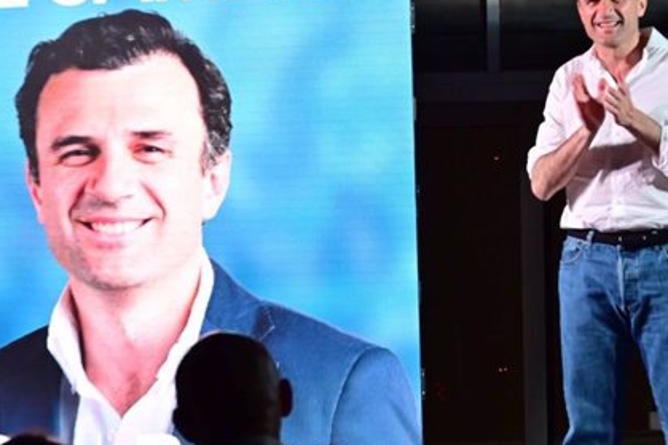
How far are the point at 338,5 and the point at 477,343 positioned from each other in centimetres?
182

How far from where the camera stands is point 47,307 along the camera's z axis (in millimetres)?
13424

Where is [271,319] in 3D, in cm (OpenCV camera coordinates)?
(-21, 33, 1309)

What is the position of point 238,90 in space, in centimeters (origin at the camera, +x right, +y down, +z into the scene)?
(-33, -45, 1317)

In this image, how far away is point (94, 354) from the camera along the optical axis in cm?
1331

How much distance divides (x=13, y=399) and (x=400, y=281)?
4.90ft

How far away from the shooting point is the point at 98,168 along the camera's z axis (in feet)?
43.3

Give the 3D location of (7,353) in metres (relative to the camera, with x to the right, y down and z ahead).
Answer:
(-1.14, 0.46, 13.43)

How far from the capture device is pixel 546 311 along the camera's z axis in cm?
1413

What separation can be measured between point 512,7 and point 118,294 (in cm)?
187

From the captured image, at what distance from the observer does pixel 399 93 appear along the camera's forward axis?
42.3 feet

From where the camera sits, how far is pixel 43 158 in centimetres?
1334

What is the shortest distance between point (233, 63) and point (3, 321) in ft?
4.03

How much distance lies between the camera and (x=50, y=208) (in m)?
13.4

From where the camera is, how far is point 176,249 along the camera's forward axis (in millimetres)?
13232

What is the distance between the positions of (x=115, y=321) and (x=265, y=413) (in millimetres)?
6396

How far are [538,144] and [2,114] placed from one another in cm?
192

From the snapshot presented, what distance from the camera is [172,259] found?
13232mm
